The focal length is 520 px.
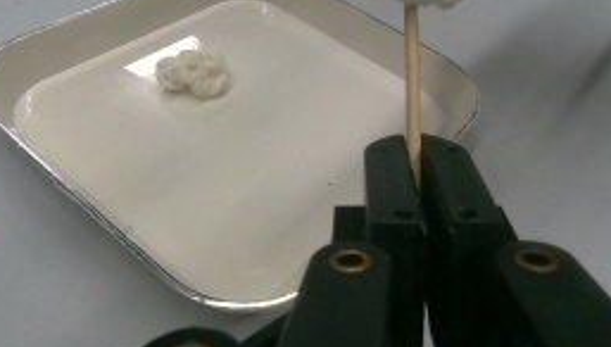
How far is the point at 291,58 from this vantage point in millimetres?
238

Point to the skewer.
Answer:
(412,89)

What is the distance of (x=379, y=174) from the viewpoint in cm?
9.0

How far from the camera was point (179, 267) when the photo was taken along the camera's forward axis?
165mm

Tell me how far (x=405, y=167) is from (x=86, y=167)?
13.4cm

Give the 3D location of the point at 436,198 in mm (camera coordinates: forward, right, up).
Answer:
(83, 21, -4)

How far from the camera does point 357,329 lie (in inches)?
2.30

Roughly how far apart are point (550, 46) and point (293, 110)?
0.528 ft

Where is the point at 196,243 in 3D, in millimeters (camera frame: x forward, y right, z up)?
(171, -35, -22)

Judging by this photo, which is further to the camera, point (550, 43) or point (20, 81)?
point (550, 43)

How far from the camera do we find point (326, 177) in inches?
7.64

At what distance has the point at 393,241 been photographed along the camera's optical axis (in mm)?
77

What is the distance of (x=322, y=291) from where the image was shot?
6.5cm

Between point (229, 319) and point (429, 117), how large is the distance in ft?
0.397

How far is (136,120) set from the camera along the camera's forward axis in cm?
20.4

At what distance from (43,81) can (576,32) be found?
27.8 cm

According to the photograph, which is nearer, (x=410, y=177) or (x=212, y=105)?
(x=410, y=177)

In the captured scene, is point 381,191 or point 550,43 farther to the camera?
point 550,43

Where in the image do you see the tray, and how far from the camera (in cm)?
(67,53), 21.7 cm
